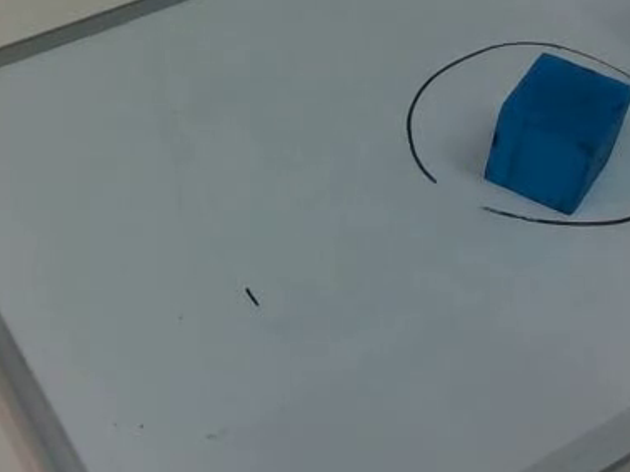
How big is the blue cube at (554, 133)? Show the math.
Physical size ~ 6.7 cm
Edges: (529, 197), (581, 67)
Apparent size = sqrt((581 - 529)**2 + (197 - 67)**2) = 140 px
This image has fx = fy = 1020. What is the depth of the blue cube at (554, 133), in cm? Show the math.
Distance from the camera = focal length * physical size / apparent size = 1020 * 6.7 / 140 = 48.8 cm
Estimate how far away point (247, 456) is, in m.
0.431
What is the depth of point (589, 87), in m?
0.497
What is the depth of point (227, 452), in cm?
43.2
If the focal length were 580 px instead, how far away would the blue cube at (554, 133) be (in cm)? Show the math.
Distance from the camera = focal length * physical size / apparent size = 580 * 6.7 / 140 = 27.8 cm
